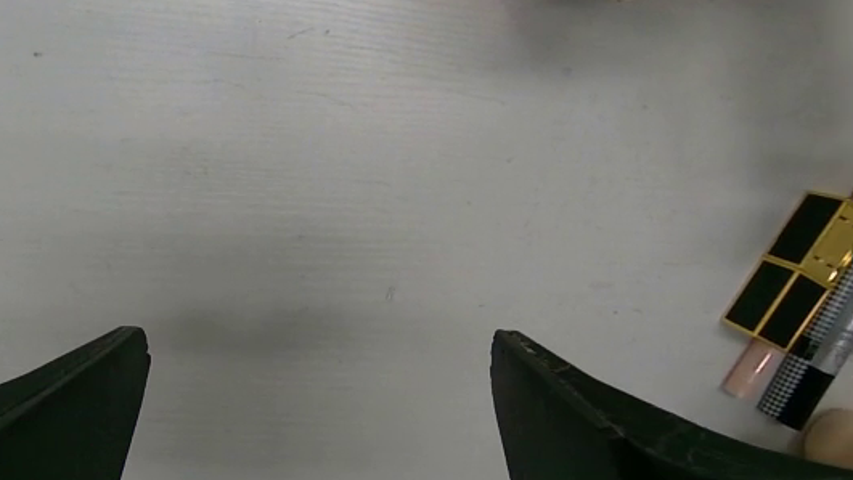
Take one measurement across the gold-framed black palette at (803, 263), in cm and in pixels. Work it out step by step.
True span ~ 7.4 cm
Opposite edges: (753, 336), (848, 199)
Apparent span = sqrt((848 - 753)**2 + (336 - 199)**2) = 167 px
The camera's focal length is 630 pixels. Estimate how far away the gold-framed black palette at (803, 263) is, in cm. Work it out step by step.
Depth = focal length * true span / apparent span = 630 * 7.4 / 167 = 27.9 cm
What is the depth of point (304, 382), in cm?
29.3
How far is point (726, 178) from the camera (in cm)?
29.3
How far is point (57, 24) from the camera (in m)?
0.235
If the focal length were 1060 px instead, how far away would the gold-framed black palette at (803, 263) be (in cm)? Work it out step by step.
Depth = focal length * true span / apparent span = 1060 * 7.4 / 167 = 47.0 cm
